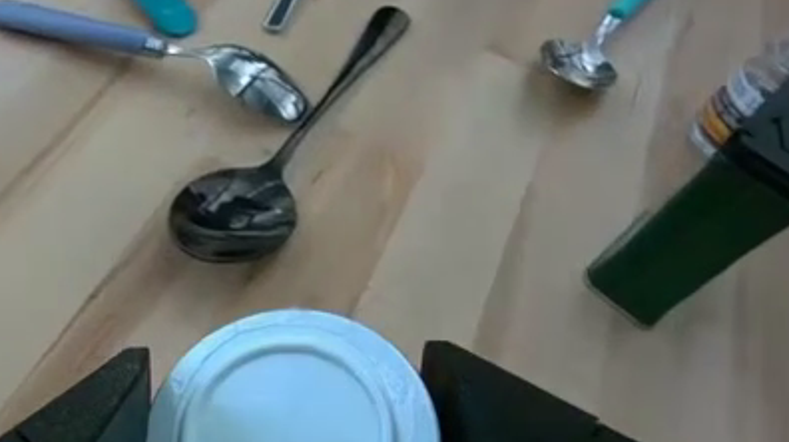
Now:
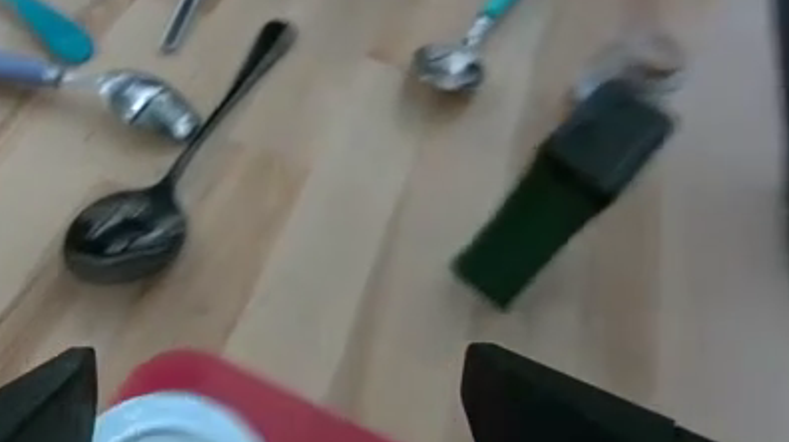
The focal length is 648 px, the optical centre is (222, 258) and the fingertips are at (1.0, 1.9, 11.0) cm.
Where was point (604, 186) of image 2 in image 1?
out of view
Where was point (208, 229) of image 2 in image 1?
[317, 216]
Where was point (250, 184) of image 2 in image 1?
[361, 173]
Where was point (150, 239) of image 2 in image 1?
[266, 219]
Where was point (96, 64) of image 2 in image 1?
[200, 38]
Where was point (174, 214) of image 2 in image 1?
[286, 196]
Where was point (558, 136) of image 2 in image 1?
[745, 131]
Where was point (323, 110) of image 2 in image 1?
[440, 101]
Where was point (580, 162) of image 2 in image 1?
[779, 161]
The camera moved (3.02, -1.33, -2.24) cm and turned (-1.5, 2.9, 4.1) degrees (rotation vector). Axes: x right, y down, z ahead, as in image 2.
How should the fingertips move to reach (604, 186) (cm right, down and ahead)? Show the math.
Same point in image 1: out of view, so can't triangulate
Depth by eye ≈ 21.1 cm
Right of the camera = (x - centre x) × depth / focal length = (604 - 222) × 21.1 / 648 = 12.4 cm
Down from the camera = (y - centre y) × depth / focal length = (186 - 258) × 21.1 / 648 = -2.3 cm
Offset = (right, down, depth) - fingertips = (12.4, -2.3, 21.1) - (1.0, 1.9, 11.0) = (11.4, -4.2, 10.1) cm
If I closed now, would that point be between the fingertips? no
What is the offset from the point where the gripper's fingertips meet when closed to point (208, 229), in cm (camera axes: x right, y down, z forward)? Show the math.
Same point in image 1: (317, 216)
Lens distortion: small
Corrected for the turn = (317, 216) rotated by (1.5, -2.9, -4.1) degrees = (280, 194)
Shift in x = 280 - 208 = 72 px
Pixels from centre = 280 - 222 = 58 px
Depth = (focal length × move right - pixels from centre × move ahead) / shift = (648 × 3.02 - 58 × (-2.24)) / 72 = (1956.96 - (-129.92)) / 72 = 2086.88 / 72 = 29.0 cm
Right of the camera = (x - centre x) × depth / focal length = (208 - 222) × 29.0 / 648 = -0.6 cm
Down from the camera = (y - centre y) × depth / focal length = (229 - 258) × 29.0 / 648 = -1.3 cm
Offset = (right, down, depth) - fingertips = (-0.6, -1.3, 29.0) - (1.0, 1.9, 11.0) = (-1.6, -3.2, 18.0) cm
If I closed now, would that point be between the fingertips? no
